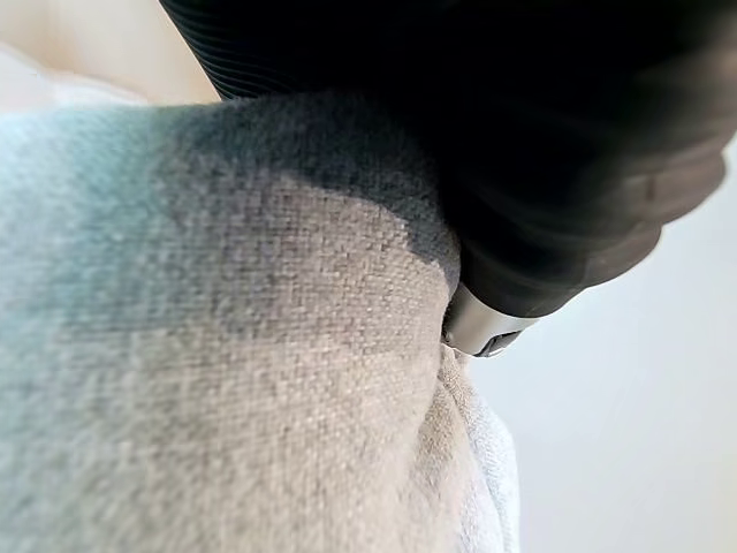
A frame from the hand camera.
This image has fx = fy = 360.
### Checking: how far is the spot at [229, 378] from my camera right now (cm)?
4.8 centimetres

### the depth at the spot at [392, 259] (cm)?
6.1 centimetres

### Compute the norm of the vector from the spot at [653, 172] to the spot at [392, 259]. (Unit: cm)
4.0 centimetres

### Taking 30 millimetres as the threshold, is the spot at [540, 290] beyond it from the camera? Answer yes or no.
yes

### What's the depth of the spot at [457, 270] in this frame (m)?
0.070 metres

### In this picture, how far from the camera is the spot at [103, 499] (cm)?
4.3 centimetres

